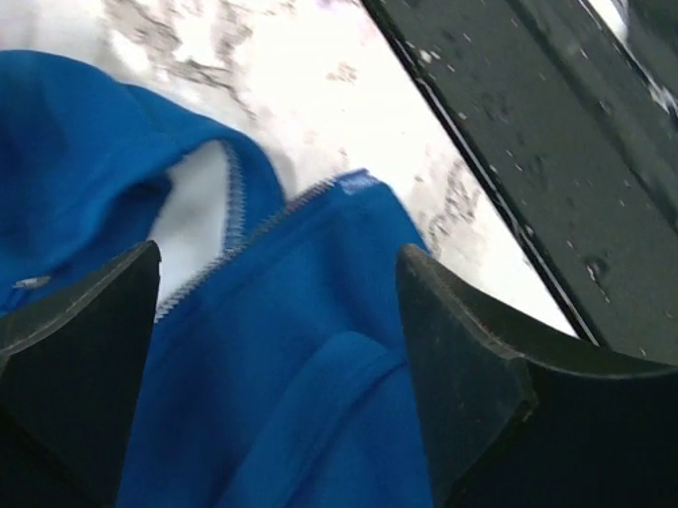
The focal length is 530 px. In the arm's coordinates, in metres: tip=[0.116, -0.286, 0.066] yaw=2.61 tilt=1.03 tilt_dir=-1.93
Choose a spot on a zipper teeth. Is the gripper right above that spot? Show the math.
Zipper teeth: at (325, 185)
Where the gripper would land: (318, 259)
Error right in the picture ≈ 0.003 m
Error up in the picture ≈ 0.027 m
Picture right, in the arm's axes = (cos(yaw), sin(yaw)) = (cos(2.61), sin(2.61)) = (-0.862, 0.507)
Picture up, in the arm's axes = (-sin(yaw), cos(yaw)) = (-0.507, -0.862)
Move = error right × picture right + error up × picture up = 0.003 × (-0.862, 0.507) + 0.027 × (-0.507, -0.862) = (-0.016, -0.022) m
Goal = tip + move = (0.116, -0.286) + (-0.016, -0.022) = (0.100, -0.308) m
Distance to move = √((-0.016)² + (-0.022)²) = 0.027 m
Lined up (within 0.02 m)? 0.027 ≥ 0.02, so no
